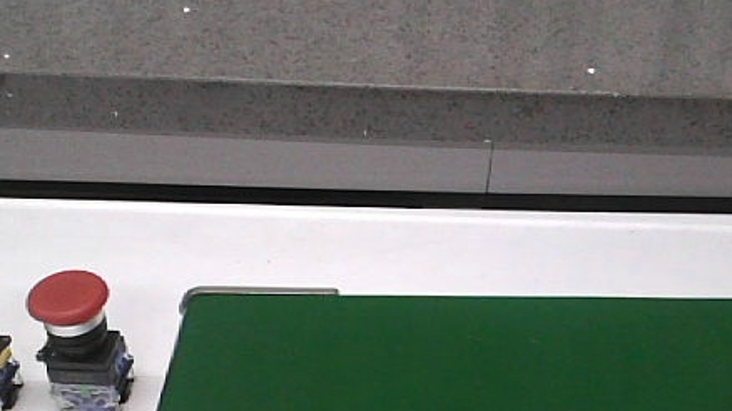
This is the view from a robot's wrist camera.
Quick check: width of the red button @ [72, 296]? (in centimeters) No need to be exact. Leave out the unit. 4
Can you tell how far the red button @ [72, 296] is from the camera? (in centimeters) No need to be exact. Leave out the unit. 40
